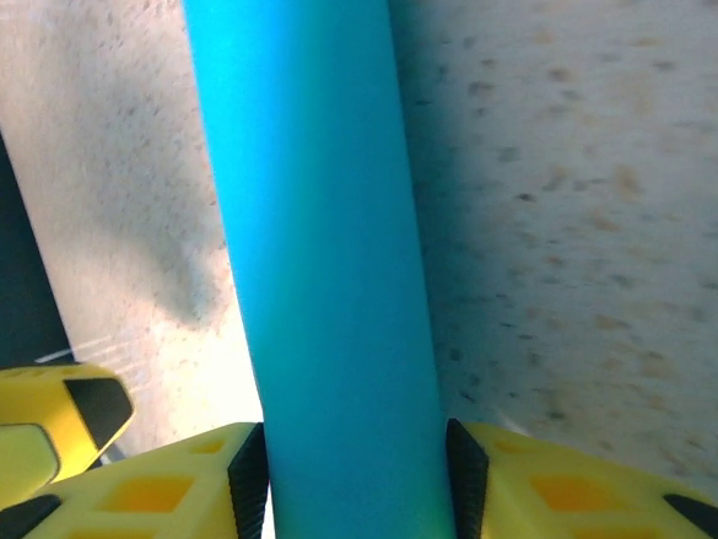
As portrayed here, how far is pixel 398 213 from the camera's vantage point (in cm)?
7.6

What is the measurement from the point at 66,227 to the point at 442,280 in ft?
1.353

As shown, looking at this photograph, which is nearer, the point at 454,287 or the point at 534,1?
the point at 534,1

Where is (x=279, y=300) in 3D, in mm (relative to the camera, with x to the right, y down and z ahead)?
(-12, 5, 74)

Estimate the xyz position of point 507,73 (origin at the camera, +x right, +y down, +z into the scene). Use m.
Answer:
(0.025, -0.033, 0.081)

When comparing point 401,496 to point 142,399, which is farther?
point 142,399

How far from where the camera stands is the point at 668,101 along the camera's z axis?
66 mm

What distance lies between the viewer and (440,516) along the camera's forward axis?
81mm

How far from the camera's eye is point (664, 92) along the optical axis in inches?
2.58

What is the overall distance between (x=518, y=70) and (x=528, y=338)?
49 millimetres

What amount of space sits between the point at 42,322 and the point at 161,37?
58.6 centimetres

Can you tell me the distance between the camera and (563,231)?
0.269 feet

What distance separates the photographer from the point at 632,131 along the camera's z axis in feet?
0.229

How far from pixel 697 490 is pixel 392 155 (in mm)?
73

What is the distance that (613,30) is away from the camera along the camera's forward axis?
0.068 m

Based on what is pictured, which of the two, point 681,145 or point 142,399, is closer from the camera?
point 681,145

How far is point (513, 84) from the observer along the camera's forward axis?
0.081 metres

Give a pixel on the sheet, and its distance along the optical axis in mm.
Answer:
(313, 214), 70 mm
